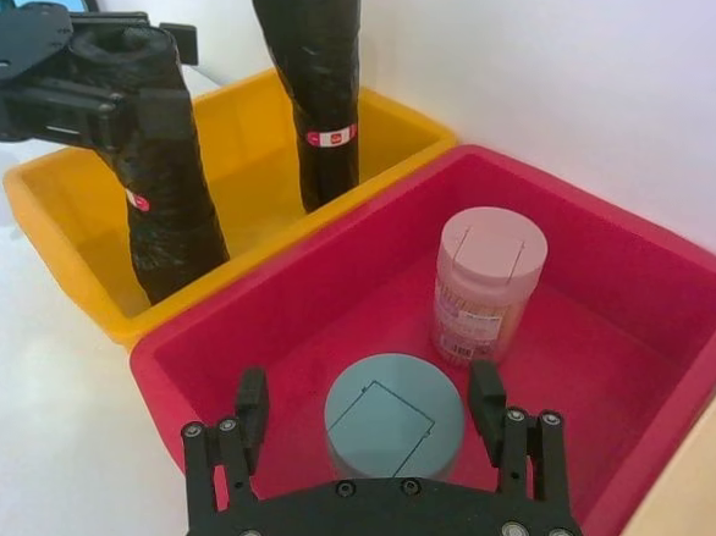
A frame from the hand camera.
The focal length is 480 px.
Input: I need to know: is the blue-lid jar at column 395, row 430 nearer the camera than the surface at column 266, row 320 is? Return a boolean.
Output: True
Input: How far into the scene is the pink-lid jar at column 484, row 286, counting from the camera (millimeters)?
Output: About 217 mm.
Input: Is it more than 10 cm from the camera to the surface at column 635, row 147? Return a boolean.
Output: True
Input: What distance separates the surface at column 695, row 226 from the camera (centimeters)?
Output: About 24.5 cm.
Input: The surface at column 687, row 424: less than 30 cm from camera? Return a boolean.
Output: True
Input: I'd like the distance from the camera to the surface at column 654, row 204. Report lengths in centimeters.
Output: About 25.4 cm.
